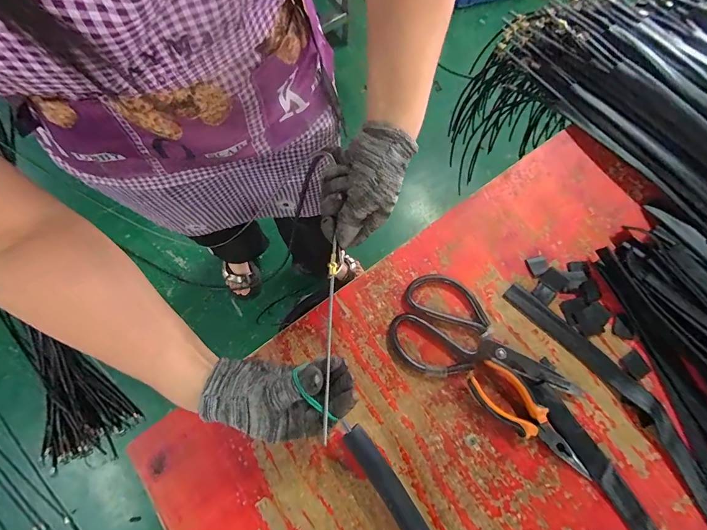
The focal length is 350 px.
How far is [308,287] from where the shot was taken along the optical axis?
1181mm

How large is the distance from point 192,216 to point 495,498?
24.29 inches

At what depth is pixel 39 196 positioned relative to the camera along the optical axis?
27.9cm

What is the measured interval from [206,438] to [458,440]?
0.944 feet

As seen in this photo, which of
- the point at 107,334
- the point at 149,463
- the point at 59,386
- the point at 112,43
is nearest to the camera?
the point at 112,43

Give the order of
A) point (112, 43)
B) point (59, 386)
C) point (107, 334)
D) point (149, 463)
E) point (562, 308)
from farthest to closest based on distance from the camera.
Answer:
point (59, 386)
point (562, 308)
point (149, 463)
point (107, 334)
point (112, 43)

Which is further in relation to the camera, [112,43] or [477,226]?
[477,226]

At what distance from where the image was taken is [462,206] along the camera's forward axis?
1.577 ft

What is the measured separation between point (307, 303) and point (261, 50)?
2.919 feet

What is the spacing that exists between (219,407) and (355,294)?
204 mm

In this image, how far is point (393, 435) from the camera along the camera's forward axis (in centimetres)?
39.8

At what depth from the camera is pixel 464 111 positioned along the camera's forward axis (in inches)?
28.74

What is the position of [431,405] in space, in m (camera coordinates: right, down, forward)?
(0.090, 0.162, 0.407)

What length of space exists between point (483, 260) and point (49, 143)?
573mm

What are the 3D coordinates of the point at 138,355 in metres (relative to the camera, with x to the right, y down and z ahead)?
(-0.181, 0.076, 0.297)

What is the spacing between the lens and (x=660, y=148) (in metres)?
0.468

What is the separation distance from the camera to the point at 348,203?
0.318 m

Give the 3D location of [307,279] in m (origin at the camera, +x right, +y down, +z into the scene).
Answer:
(-0.154, 0.048, 1.181)

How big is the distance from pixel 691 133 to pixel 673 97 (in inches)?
2.05

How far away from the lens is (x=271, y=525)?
374mm

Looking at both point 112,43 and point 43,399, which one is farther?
point 43,399

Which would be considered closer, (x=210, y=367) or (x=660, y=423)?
(x=210, y=367)

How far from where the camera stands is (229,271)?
3.802 ft
